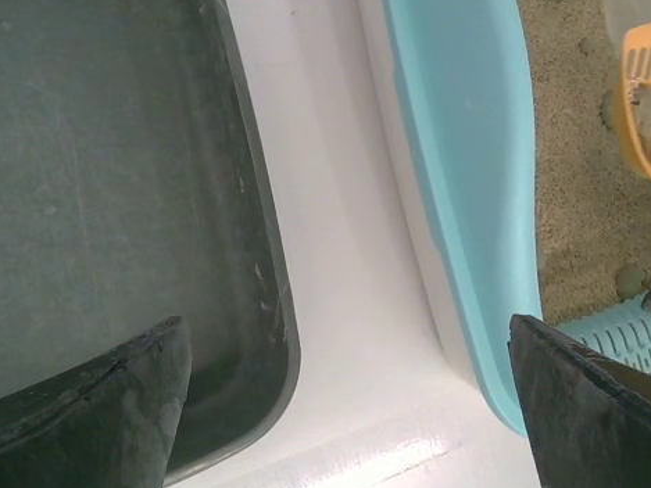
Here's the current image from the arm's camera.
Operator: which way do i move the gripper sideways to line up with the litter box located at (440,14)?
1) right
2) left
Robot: 1
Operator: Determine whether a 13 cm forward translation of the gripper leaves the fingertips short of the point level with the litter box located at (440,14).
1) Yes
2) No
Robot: 1
